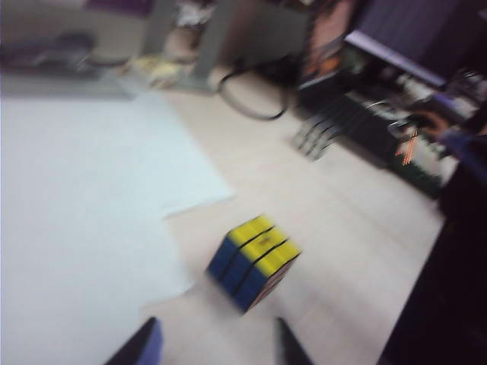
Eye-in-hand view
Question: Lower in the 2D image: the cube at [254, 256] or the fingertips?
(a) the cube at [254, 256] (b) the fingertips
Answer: (b)

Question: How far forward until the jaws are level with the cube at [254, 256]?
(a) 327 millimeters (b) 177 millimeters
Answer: (b)

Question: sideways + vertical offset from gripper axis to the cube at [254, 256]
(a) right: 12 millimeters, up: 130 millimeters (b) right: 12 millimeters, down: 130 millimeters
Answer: (b)

